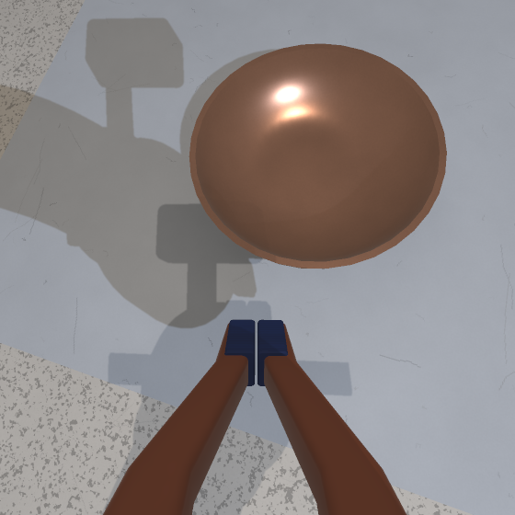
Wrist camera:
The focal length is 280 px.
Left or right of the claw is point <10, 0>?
left
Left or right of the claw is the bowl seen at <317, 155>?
right
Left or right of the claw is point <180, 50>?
left
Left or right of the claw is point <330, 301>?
right
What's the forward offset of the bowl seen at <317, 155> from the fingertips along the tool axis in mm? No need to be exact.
74
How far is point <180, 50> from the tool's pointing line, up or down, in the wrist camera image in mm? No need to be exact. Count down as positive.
-133
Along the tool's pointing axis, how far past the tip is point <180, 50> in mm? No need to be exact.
132
